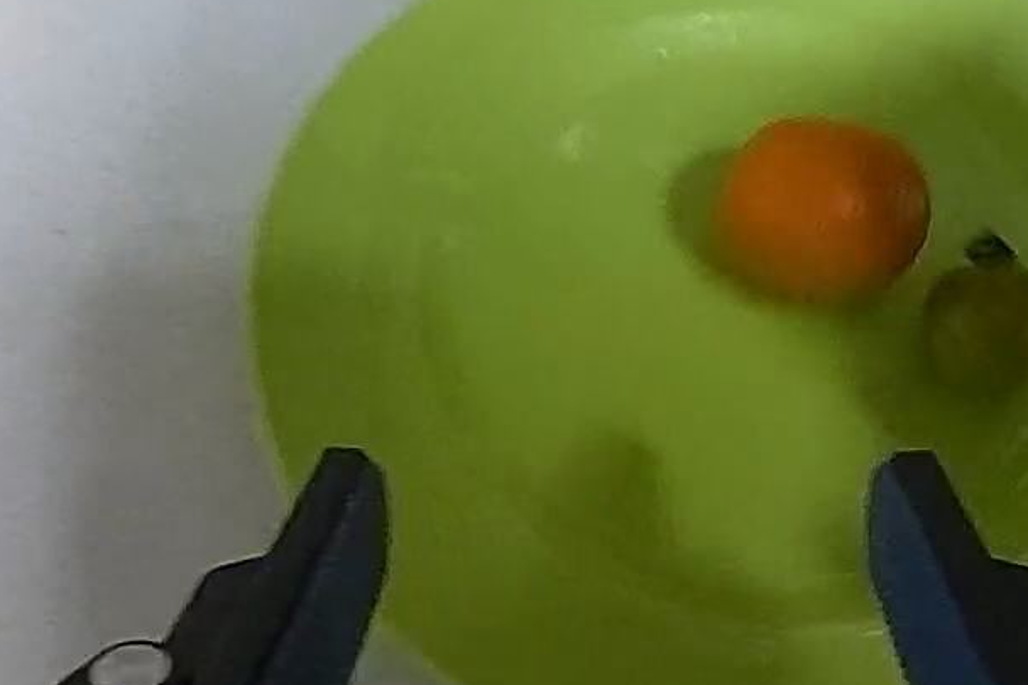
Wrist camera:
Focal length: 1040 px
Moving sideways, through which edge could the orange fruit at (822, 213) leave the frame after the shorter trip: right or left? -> right
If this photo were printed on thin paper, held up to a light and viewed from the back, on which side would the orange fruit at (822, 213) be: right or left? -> left
